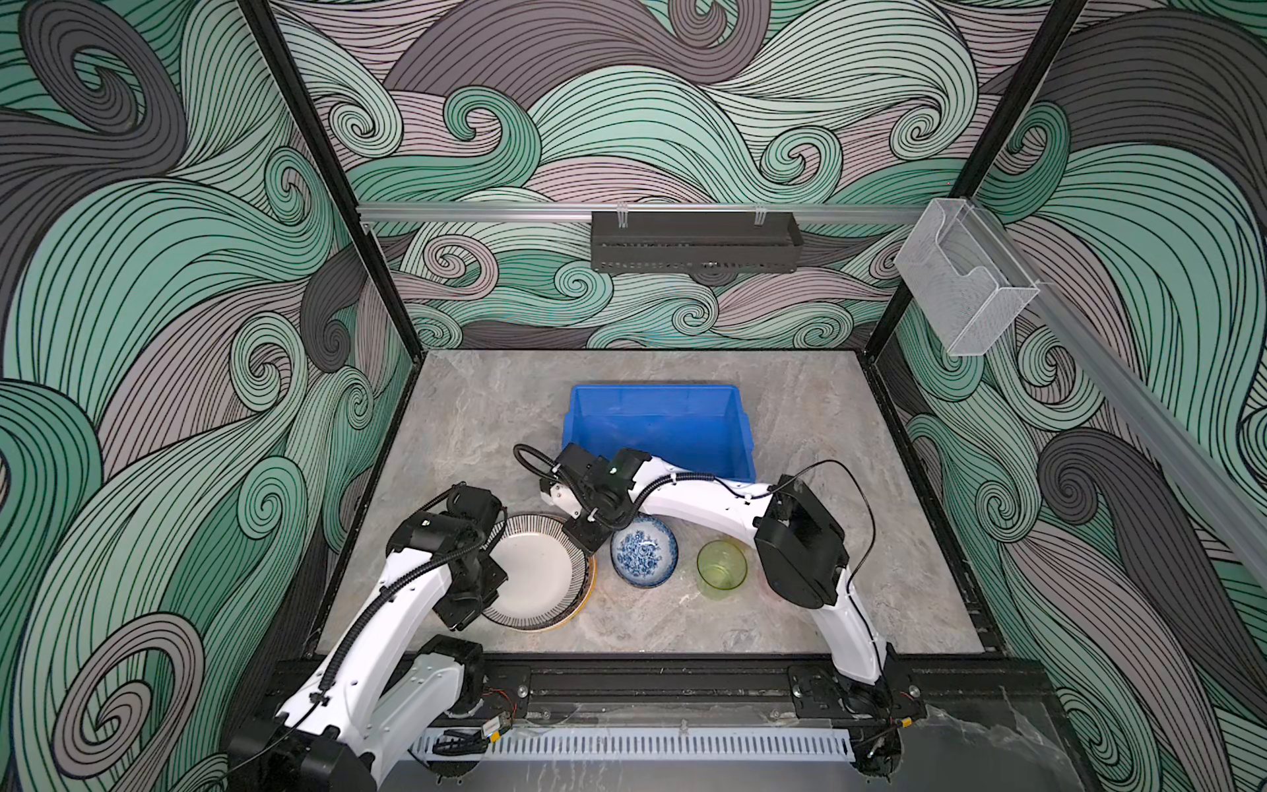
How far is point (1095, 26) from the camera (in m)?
0.694
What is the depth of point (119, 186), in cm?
53.8
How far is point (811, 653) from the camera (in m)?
0.794
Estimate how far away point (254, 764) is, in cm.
37.4
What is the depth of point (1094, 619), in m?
0.695
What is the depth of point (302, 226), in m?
0.843
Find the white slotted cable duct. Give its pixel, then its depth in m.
(812, 744), 0.712 m
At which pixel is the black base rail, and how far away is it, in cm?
(953, 687), 76.1 cm
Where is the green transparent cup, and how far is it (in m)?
(722, 565), 0.872 m
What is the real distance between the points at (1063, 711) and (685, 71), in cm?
117.1
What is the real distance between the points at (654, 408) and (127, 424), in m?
0.835
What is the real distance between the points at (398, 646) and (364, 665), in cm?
4.1
